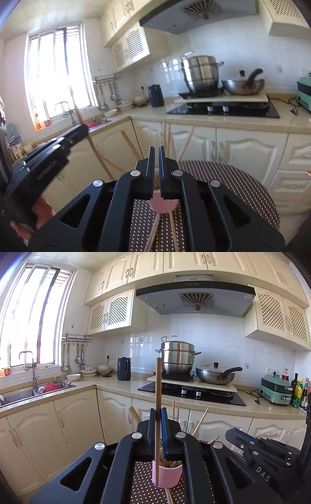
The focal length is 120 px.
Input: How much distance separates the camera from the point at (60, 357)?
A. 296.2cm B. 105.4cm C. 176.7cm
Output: B
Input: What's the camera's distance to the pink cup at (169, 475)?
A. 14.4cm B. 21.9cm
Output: B
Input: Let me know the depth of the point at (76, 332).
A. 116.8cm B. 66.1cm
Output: A
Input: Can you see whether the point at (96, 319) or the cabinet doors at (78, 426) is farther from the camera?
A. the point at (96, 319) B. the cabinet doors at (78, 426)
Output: A
